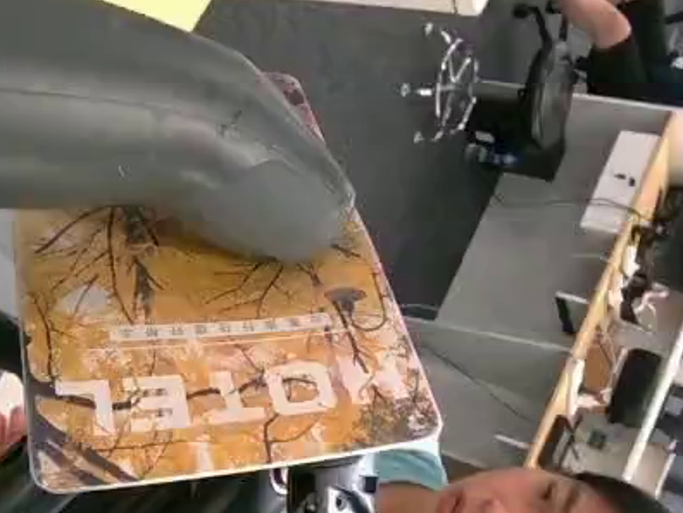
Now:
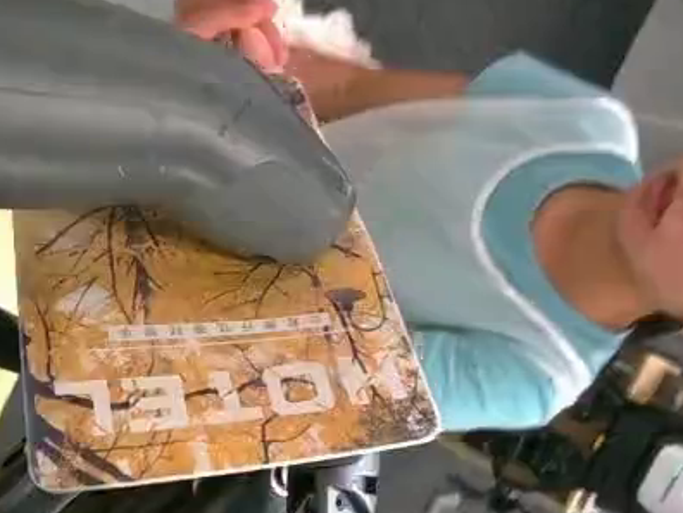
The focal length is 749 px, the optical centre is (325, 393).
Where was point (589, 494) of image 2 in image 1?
out of view
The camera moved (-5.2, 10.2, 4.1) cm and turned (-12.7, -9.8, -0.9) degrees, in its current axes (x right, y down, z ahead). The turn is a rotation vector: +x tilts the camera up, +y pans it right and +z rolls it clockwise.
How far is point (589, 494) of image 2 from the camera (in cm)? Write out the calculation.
Match in image 1: out of view, so can't triangulate
Depth by eye ≈ 190.2 cm
